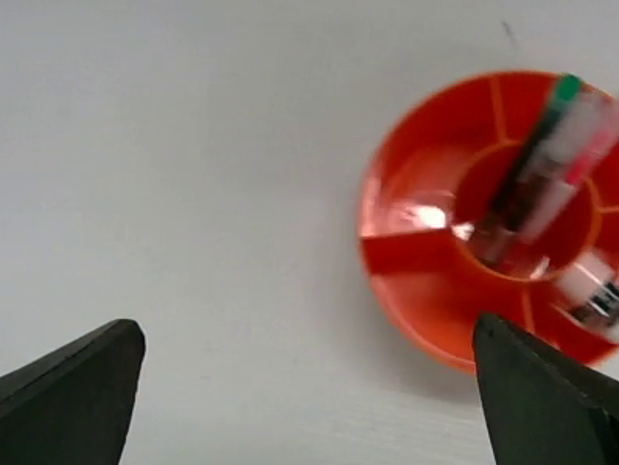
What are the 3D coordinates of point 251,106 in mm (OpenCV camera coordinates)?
(-39, -85, 422)

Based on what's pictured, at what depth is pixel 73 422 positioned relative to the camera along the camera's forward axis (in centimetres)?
11.0

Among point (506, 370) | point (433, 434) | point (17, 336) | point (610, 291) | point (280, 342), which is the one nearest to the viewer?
point (506, 370)

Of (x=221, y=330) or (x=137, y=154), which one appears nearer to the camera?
(x=221, y=330)

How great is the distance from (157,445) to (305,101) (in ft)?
0.799

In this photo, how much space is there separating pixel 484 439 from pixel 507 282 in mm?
142

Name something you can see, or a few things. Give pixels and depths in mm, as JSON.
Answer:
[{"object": "pot", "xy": [420, 276], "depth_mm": 294}, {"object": "pale sharpener", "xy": [602, 297], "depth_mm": 272}]

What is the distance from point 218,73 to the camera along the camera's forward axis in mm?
430

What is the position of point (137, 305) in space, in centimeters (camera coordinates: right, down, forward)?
(-11.4, 4.9, 41.0)

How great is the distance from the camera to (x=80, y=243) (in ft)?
1.393

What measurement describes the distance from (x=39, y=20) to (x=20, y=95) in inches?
2.31

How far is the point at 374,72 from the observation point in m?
0.411

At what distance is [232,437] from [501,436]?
286 millimetres

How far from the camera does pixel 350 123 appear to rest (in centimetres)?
40.7

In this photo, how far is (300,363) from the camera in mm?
384

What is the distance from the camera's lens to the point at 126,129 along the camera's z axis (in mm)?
434

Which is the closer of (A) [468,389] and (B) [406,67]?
(A) [468,389]

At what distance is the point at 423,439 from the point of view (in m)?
0.363
